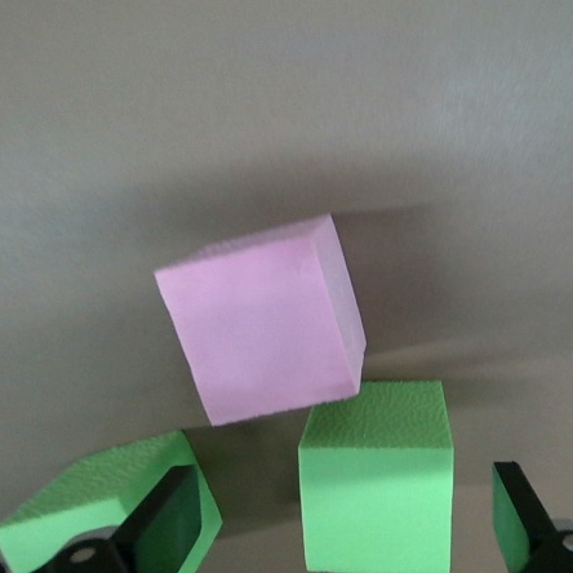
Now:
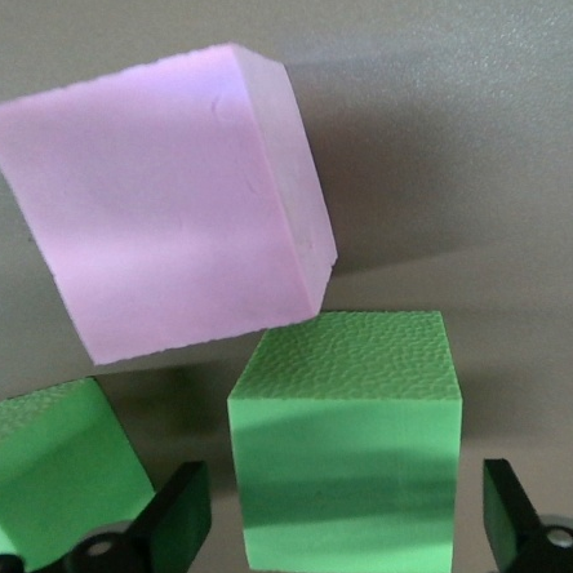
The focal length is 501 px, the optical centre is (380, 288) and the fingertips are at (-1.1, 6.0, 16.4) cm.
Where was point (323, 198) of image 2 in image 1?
[356, 302]
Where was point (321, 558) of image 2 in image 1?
[358, 562]
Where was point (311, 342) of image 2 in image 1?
[349, 406]
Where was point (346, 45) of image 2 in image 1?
[375, 201]
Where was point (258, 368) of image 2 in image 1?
[314, 426]
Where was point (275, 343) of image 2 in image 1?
[324, 407]
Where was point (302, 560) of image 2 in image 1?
[344, 564]
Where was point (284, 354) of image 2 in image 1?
[331, 415]
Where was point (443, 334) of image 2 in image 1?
[442, 400]
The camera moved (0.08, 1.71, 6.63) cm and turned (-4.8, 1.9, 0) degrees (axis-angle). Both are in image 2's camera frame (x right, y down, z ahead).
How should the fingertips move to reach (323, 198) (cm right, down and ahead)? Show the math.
Match in image 1: (356, 302)
Lens distortion: small
With the camera's turn undone = (356, 302) rotated by (4.8, -1.9, 0) degrees = (339, 260)
Parallax in y = 260 − 198 = 62 px
Pixels from centre = 260 − 288 = -28 px
Depth = (focal length × move down − pixels from centre × move ahead) / parallax = (501 × 1.71 − (-28) × 6.63) / 62 = (856.71 − (-185.64)) / 62 = 1042.35 / 62 = 16.8 cm
Right of the camera = (x − centre x) × depth / focal length = (323 − 380) × 16.8 / 501 = -1.9 cm
Down from the camera = (y − centre y) × depth / focal length = (198 − 288) × 16.8 / 501 = -3.0 cm
From the fingertips = (right, down, depth) − fingertips = (-1.9, -3.0, 16.8) − (-1.1, 6.0, 16.4) = (-0.8, -9.0, 0.4) cm
Would the fingertips close on that exact spot? no
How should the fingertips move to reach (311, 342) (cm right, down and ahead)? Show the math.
Match in image 1: (349, 406)
Lens distortion: small
With the camera's turn undone = (349, 406) rotated by (4.8, -1.9, 0) degrees = (333, 363)
Parallax in x = 333 − 311 = 22 px
Pixels from centre = 333 − 380 = -47 px
Depth = (focal length × move right − pixels from centre × move ahead) / parallax = (501 × 0.08 − (-47) × 6.63) / 22 = (40.08 − (-311.61)) / 22 = 351.69 / 22 = 16.0 cm
Right of the camera = (x − centre x) × depth / focal length = (311 − 380) × 16.0 / 501 = -2.2 cm
Down from the camera = (y − centre y) × depth / focal length = (342 − 288) × 16.0 / 501 = 1.7 cm
From the fingertips = (right, down, depth) − fingertips = (-2.2, 1.7, 16.0) − (-1.1, 6.0, 16.4) = (-1.1, -4.3, -0.4) cm
Would the fingertips close on that exact spot? no
